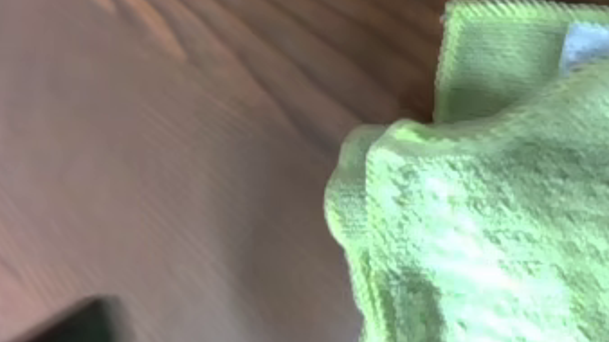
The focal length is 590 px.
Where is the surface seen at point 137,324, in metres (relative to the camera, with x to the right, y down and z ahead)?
(-0.082, 0.076, 0.308)

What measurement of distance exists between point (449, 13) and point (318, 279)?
0.113 metres

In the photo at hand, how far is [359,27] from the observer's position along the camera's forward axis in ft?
0.695

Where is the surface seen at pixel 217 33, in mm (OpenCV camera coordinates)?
(-38, -61, 260)

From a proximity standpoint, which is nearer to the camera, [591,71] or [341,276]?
[591,71]

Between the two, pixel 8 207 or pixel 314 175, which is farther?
pixel 8 207

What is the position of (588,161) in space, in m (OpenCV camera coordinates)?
(0.065, -0.002, 0.128)

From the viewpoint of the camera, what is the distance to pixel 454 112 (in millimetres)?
187

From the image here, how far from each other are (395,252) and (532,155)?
45 mm

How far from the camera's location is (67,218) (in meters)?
0.347

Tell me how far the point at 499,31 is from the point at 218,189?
0.470 ft

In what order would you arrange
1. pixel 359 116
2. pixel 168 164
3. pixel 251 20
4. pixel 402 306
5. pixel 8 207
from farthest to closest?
pixel 8 207 > pixel 168 164 > pixel 251 20 > pixel 359 116 > pixel 402 306

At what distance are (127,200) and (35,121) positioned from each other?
10.2cm

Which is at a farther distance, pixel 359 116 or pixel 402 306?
pixel 359 116

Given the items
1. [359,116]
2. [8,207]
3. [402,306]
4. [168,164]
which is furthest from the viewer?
[8,207]

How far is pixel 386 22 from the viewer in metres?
0.204

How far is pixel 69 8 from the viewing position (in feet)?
1.103

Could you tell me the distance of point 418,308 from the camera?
0.154m

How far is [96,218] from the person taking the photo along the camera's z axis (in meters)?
0.328

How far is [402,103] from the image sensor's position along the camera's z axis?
20.2 cm

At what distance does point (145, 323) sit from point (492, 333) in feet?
0.682

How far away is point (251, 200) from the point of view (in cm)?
25.2

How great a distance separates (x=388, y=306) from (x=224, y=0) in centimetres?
15.9
